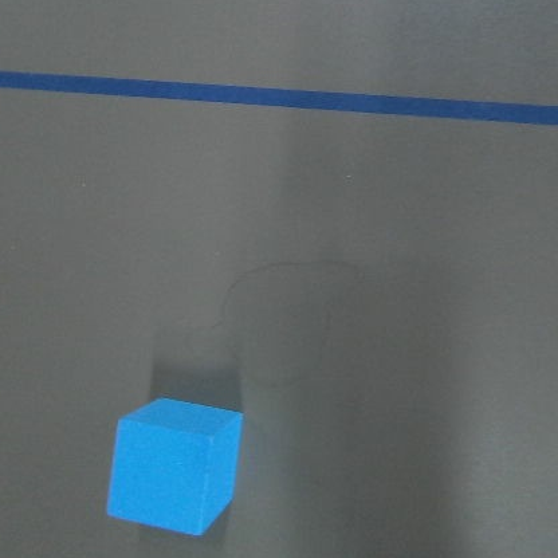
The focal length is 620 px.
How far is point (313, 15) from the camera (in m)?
0.353
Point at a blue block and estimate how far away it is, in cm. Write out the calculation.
Position in the image: (177, 447)
Edges: (162, 528), (185, 402)
Size in the image = sqrt((185 - 162)**2 + (528 - 402)**2) = 128 px
True size ~ 6.5 cm
Distance from the camera = focal length * true size / size in the image = 620 * 6.5 / 128 = 31.5 cm
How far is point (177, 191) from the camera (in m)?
0.363
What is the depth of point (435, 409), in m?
0.338
